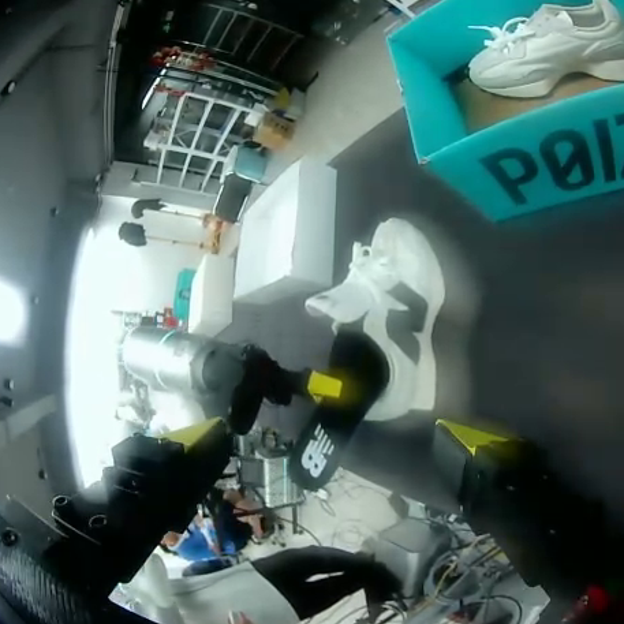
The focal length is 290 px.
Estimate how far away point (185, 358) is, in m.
0.369
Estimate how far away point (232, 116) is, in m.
2.839
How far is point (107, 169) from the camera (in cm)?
339.6
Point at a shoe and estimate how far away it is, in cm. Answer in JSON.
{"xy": [392, 290], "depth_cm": 36.2}
